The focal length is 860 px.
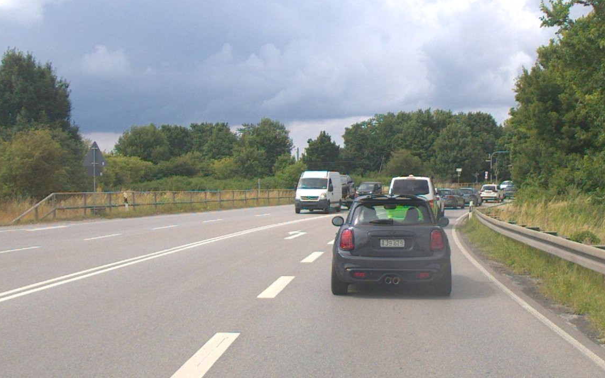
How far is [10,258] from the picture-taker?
61.6 ft

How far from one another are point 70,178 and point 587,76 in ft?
140

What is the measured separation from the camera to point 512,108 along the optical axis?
4854cm

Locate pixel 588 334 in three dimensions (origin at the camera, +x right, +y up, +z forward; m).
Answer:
(3.01, -1.46, 8.90)

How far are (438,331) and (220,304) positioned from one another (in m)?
3.45

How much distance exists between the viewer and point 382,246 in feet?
38.2

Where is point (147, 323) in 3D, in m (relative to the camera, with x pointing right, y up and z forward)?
(-1.73, -1.43, 9.74)

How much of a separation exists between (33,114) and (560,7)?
65.5m

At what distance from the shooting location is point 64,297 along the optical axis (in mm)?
12098

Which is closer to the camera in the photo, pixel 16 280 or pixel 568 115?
pixel 16 280

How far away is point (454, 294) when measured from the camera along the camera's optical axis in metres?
11.7

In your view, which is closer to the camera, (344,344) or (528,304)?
(344,344)

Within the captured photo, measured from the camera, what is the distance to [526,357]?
7712 mm

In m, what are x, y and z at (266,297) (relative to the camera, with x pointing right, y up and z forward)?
(-0.49, -1.45, 12.06)

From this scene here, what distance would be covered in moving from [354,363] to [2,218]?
31473 millimetres

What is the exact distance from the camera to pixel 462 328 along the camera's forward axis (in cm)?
923

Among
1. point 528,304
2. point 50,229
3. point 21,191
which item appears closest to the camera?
point 528,304

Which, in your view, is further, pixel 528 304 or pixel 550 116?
pixel 550 116

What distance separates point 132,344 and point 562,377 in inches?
160

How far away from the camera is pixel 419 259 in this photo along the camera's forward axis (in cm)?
1159

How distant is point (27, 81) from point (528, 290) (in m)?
70.0

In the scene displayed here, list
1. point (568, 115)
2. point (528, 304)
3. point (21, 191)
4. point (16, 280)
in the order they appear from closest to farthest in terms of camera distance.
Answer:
point (528, 304), point (16, 280), point (568, 115), point (21, 191)

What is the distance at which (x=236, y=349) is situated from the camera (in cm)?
819
